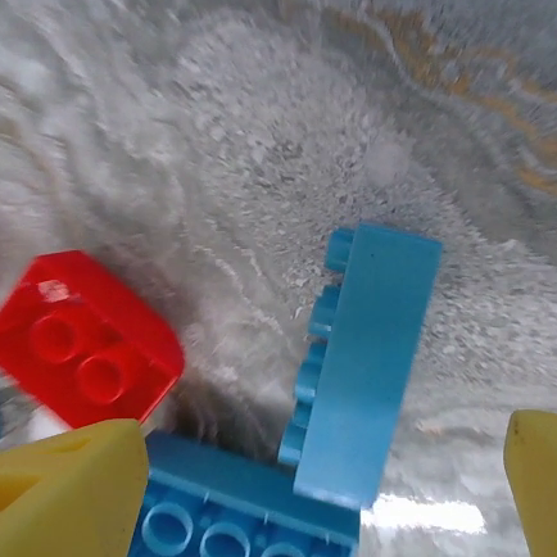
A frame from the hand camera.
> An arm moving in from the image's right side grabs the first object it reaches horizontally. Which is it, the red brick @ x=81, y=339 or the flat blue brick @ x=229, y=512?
The flat blue brick.
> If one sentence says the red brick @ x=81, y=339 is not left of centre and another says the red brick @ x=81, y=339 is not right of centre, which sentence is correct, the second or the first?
The second.
